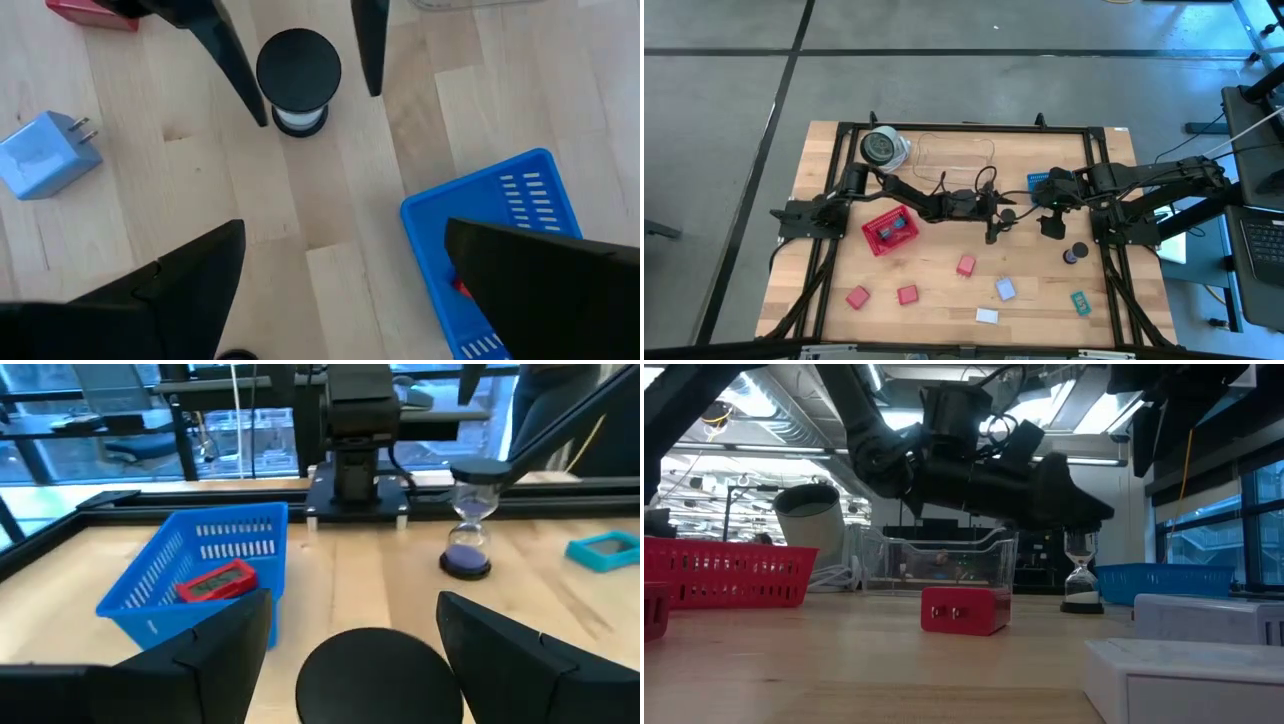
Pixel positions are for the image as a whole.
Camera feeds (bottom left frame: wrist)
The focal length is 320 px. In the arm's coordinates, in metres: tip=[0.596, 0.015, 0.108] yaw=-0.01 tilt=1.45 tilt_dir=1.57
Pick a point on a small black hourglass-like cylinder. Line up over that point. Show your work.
Small black hourglass-like cylinder: at (372, 670)
Spot straight below the gripper: (352, 623)
Error right in the picture ≈ 0.004 m
Error up in the picture ≈ -0.020 m
Picture right, in the arm's axes = (cos(yaw), sin(yaw)) = (cos(-0.01), sin(-0.01)) = (1.000, -0.010)
Picture up, in the arm's axes = (-sin(yaw), cos(yaw)) = (0.010, 1.000)
Move = error right · picture right + error up · picture up = 0.004 · (1.000, -0.010) + (-0.020) · (0.010, 1.000) = (0.004, -0.020) m
New position = tip + move = (0.596, 0.015) + (0.004, -0.020) = (0.600, -0.005) m
Distance to move = √(0.004² + (-0.020)²) = 0.02040 m
Lined up before the move (within 0.02 m)? 0.02040 ≥ 0.02, so no
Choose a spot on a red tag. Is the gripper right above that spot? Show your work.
Red tag: at (216, 581)
Spot straight below the gripper: (352, 623)
Error right in the picture ≈ -0.108 m
Error up in the picture ≈ 0.151 m
Picture right, in the arm's axes = (cos(yaw), sin(yaw)) = (cos(-0.01), sin(-0.01)) = (1.000, -0.010)
Picture up, in the arm's axes = (-sin(yaw), cos(yaw)) = (0.010, 1.000)
Move = error right · picture right + error up · picture up = -0.108 · (1.000, -0.010) + 0.151 · (0.010, 1.000) = (-0.106, 0.152) m
New position = tip + move = (0.596, 0.015) + (-0.106, 0.152) = (0.490, 0.167) m
Distance to move = √((-0.106)² + 0.152²) = 0.185 m
Lined up (within 0.02 m)? 0.185 ≥ 0.02, so no
